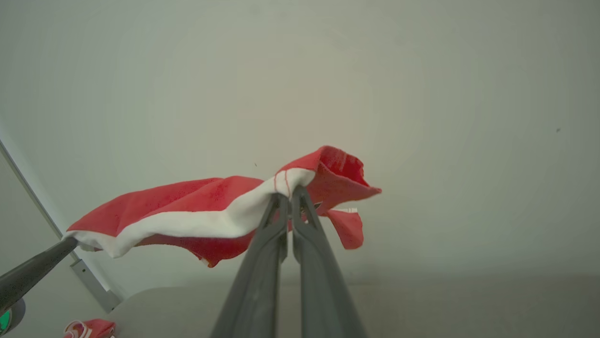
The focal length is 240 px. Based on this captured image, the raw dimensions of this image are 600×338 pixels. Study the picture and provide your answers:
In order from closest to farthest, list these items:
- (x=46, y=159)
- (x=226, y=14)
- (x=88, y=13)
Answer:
(x=226, y=14)
(x=88, y=13)
(x=46, y=159)

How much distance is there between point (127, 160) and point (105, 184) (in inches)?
6.19

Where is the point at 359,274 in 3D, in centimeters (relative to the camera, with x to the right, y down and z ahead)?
(14.2, 25.4, 56.3)

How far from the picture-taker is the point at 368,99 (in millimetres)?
424

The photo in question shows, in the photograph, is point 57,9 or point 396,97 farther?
point 57,9

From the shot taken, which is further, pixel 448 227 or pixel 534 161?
pixel 448 227

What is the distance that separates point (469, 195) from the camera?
431 mm

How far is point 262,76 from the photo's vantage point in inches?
18.12

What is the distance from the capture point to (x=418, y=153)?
0.432 meters

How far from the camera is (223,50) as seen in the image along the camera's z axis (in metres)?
0.462

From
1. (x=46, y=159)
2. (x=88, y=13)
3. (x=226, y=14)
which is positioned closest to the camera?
(x=226, y=14)

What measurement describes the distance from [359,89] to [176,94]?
0.402m

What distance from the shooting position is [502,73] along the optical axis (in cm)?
35.7

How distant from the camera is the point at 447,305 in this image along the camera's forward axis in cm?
38.7

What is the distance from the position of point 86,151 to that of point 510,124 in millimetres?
1033

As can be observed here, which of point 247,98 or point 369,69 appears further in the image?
point 247,98

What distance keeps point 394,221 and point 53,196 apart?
3.775 feet

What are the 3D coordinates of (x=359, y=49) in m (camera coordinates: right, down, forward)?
(0.103, -0.205, 0.401)

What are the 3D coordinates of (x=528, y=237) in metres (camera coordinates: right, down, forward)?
(0.429, 0.128, 0.426)

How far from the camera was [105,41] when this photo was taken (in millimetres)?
517

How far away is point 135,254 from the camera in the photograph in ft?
2.612

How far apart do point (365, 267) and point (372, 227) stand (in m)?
0.115

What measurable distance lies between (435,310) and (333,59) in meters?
0.462
